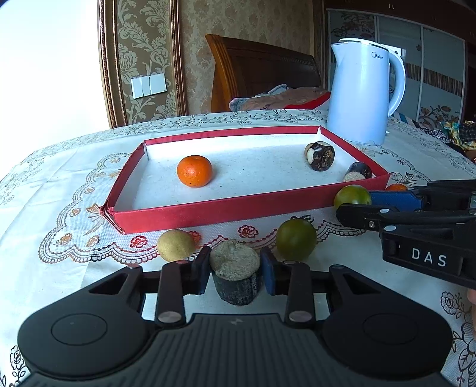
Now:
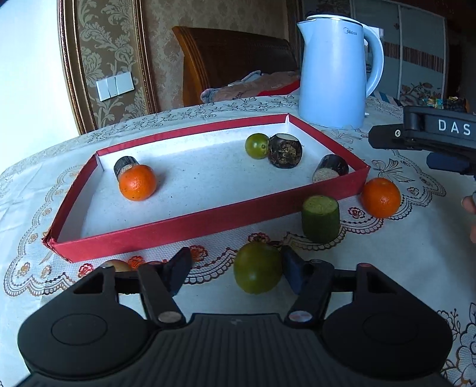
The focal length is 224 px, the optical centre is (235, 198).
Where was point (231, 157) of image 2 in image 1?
[271, 159]
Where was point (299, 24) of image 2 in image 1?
[332, 45]
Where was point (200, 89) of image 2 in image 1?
[229, 97]
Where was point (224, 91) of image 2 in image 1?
[252, 102]
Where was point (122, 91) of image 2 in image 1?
[155, 92]
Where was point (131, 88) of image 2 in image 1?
[164, 89]
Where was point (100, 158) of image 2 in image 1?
[147, 147]
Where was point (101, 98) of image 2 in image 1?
[134, 96]
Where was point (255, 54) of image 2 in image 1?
[281, 68]
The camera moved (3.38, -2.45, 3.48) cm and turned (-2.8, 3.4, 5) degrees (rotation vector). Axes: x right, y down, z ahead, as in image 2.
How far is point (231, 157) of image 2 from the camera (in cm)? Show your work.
Match in image 1: (271, 159)
Lens distortion: small
Corrected for the turn = (271, 159) rotated by (2.8, -3.4, -5) degrees = (254, 146)
Disparity in x = 254 − 231 = 23 px
Pixels from centre = 254 − 235 = 19 px
Depth = (focal length × move right − pixels from centre × move ahead) / disparity = (224 × 3.38 − 19 × 3.48) / 23 = (757.12 − 66.12) / 23 = 691 / 23 = 30.0 cm
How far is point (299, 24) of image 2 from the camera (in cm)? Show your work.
Match in image 1: (332, 45)
Lens distortion: too large to triangulate
Depth by eye ≈ 32.3 cm
